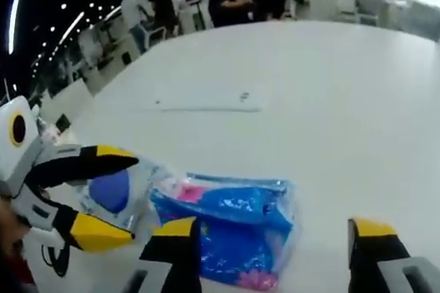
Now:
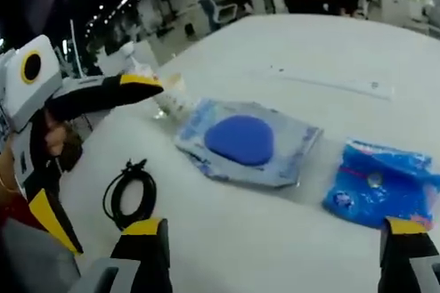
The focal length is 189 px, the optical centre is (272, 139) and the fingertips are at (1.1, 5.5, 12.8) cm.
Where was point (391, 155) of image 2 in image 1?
[230, 190]
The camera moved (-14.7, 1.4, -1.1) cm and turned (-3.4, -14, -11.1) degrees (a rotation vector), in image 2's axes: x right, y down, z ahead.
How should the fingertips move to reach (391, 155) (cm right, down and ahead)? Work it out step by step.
Same point in image 1: (230, 190)
Lens distortion: too large to triangulate
Depth ≈ 20.5 cm
Right of the camera ≈ 15.0 cm
Down from the camera ≈ 2.1 cm
From the fingertips = (right, down, depth) - fingertips = (15.0, 2.1, 20.5) - (1.1, 5.5, 12.8) = (13.9, -3.4, 7.7) cm
Would the fingertips close on that exact spot? no
